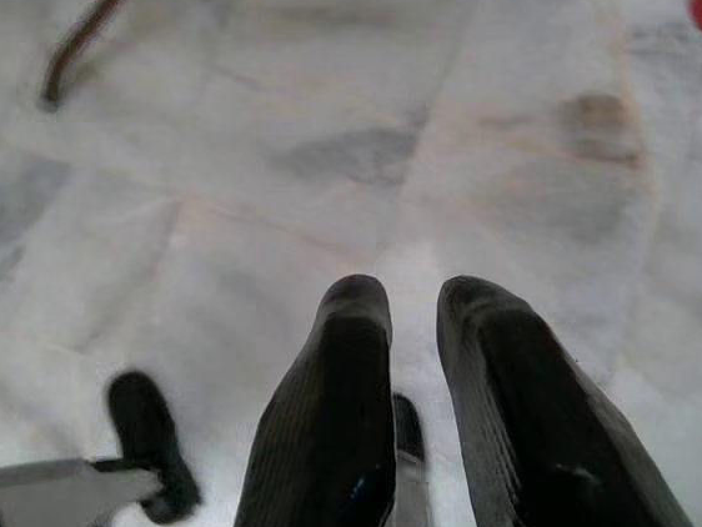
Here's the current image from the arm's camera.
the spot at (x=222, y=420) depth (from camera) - 64 cm
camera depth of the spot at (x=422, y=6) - 75 cm
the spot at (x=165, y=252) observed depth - 69 cm
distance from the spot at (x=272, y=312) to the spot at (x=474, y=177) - 33 cm
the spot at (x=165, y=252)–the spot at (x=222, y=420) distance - 24 cm
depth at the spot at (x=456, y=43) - 73 cm
